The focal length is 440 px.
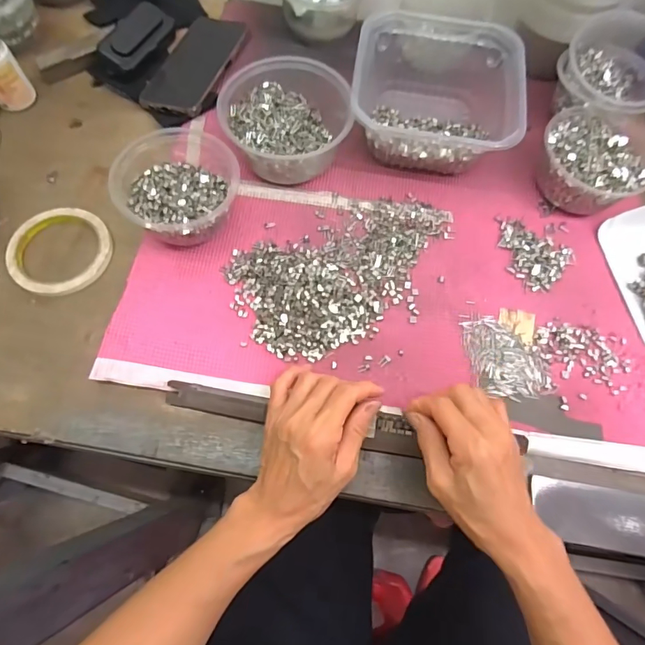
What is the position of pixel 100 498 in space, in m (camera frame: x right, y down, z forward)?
(-0.424, 0.335, 0.847)

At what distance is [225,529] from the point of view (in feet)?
1.127

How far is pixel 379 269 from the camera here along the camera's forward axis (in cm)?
44.9

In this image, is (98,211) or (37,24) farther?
(37,24)

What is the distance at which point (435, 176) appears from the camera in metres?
0.496

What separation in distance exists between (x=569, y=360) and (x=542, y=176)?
20.8 cm

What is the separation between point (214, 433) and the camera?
395 millimetres

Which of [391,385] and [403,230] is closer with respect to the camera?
[391,385]

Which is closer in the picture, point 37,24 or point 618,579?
point 37,24

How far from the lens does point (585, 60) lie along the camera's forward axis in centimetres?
50.3

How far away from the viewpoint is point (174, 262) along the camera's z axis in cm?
44.4

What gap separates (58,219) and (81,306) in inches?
3.96

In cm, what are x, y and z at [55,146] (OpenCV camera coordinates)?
(-30.3, -19.9, 50.3)

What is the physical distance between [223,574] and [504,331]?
32.2cm

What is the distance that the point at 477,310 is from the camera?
440 mm

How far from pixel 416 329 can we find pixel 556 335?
0.449ft

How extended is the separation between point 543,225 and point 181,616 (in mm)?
492

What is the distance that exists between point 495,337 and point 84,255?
0.418 m

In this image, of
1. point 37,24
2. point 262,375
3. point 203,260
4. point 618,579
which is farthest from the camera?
point 618,579

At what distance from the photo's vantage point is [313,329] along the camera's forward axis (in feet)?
1.366

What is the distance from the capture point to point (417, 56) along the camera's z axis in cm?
56.7

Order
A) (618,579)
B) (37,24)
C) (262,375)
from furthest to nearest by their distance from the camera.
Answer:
(618,579)
(37,24)
(262,375)

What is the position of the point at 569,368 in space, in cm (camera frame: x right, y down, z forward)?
(23.4, 4.3, 41.9)
